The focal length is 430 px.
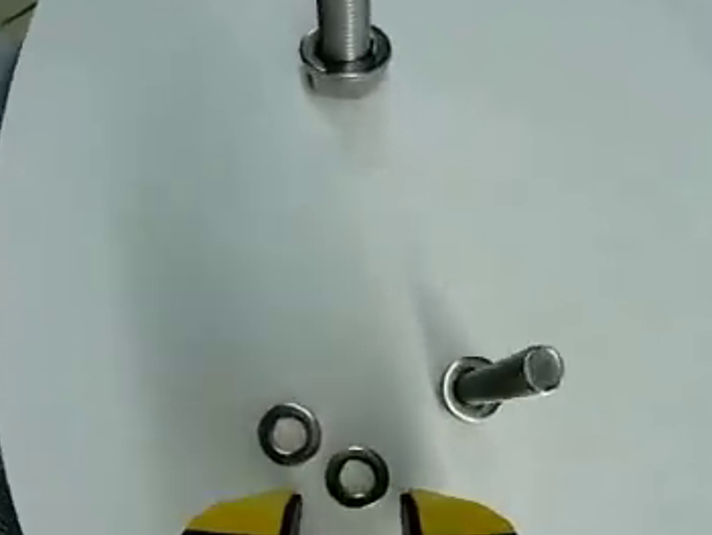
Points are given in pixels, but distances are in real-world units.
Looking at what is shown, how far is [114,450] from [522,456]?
0.141 meters

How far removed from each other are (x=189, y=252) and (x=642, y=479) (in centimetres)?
19.1

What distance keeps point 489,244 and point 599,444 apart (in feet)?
0.276

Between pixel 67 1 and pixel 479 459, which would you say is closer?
pixel 479 459

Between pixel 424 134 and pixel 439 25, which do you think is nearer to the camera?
pixel 424 134

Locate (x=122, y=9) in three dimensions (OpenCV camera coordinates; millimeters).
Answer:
(-141, -168, 204)

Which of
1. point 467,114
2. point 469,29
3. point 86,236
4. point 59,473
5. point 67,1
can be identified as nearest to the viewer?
point 59,473

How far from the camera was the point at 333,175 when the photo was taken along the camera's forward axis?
158 mm

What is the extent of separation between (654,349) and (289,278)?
14.4 centimetres

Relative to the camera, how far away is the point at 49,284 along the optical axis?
0.467 ft

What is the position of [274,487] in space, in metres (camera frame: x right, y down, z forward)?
(-0.025, 0.069, 0.121)

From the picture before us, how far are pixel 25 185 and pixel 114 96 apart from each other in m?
0.062

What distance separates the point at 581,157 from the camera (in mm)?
166

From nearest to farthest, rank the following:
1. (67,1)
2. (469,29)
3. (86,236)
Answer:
1. (86,236)
2. (469,29)
3. (67,1)

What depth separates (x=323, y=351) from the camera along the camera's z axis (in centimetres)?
13.6

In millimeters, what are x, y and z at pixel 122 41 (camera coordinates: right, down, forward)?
(-127, -132, 191)

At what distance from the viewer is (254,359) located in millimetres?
135

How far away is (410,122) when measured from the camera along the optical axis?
0.168 metres

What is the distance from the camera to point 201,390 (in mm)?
131

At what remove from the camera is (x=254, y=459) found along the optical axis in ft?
0.406

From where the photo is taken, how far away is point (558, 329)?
140 mm

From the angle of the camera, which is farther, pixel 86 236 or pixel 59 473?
pixel 86 236

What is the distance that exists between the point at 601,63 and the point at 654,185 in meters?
0.078
